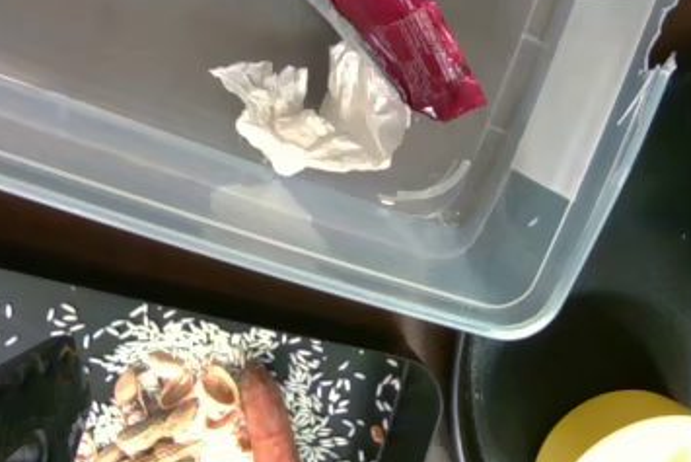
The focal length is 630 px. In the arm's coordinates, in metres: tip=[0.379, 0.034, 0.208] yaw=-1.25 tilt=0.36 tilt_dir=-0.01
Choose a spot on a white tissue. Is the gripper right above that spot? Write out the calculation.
White tissue: at (343, 139)
Spot straight below the gripper: (345, 172)
Error right in the picture ~ 0.000 m
Error up in the picture ~ 0.015 m
Picture right, in the arm's axes = (cos(yaw), sin(yaw)) = (cos(-1.25), sin(-1.25)) = (0.315, -0.949)
Picture up, in the arm's axes = (-sin(yaw), cos(yaw)) = (0.949, 0.315)
Move = error right * picture right + error up * picture up = 0.000 * (0.315, -0.949) + 0.015 * (0.949, 0.315) = (0.014, 0.005) m
Target = tip + move = (0.379, 0.034) + (0.014, 0.005) = (0.393, 0.039) m
Length of the move = sqrt(0.014**2 + 0.005**2) = 0.015 m
Lined up (within 0.02 m)? 0.015 < 0.02, so yes
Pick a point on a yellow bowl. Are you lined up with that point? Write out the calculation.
Yellow bowl: at (627, 443)
Spot straight below the gripper: (345, 172)
Error right in the picture ~ 0.134 m
Error up in the picture ~ -0.132 m
Picture right, in the arm's axes = (cos(yaw), sin(yaw)) = (cos(-1.25), sin(-1.25)) = (0.315, -0.949)
Picture up, in the arm's axes = (-sin(yaw), cos(yaw)) = (0.949, 0.315)
Move = error right * picture right + error up * picture up = 0.134 * (0.315, -0.949) + (-0.132) * (0.949, 0.315) = (-0.083, -0.169) m
Target = tip + move = (0.379, 0.034) + (-0.083, -0.169) = (0.296, -0.135) m
Length of the move = sqrt((-0.083)**2 + (-0.169)**2) = 0.188 m
Lined up (within 0.02 m)? 0.188 >= 0.02, so no
